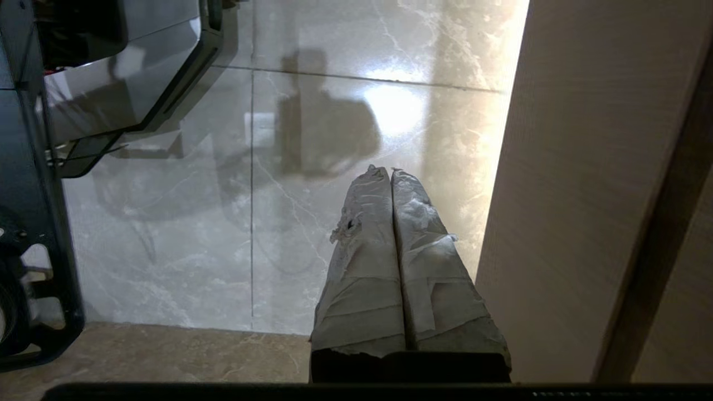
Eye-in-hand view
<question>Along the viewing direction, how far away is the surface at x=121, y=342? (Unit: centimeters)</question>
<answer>80 cm.</answer>
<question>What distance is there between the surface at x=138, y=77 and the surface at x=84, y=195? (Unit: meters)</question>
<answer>0.43 m.</answer>
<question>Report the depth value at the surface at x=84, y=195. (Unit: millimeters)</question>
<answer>748 mm.</answer>
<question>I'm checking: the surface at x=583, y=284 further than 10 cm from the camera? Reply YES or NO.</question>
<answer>YES.</answer>
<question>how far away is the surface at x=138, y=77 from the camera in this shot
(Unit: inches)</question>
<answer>18 in.</answer>
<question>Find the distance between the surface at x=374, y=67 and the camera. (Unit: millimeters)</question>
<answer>697 mm.</answer>
